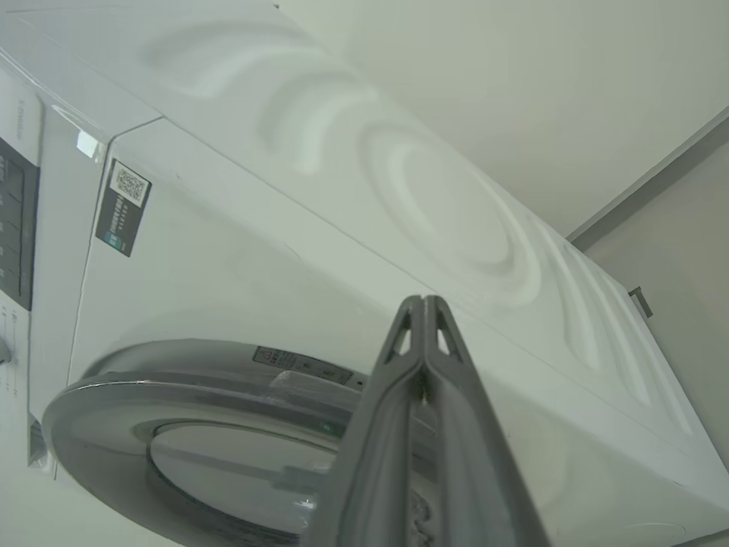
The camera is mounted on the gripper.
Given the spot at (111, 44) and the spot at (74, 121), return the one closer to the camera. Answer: spot at (74, 121)
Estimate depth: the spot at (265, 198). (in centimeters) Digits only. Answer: 23.8
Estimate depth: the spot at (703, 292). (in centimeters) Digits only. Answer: 52.3
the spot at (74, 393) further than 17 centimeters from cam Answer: yep
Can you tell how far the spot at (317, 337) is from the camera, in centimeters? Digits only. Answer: 26.2
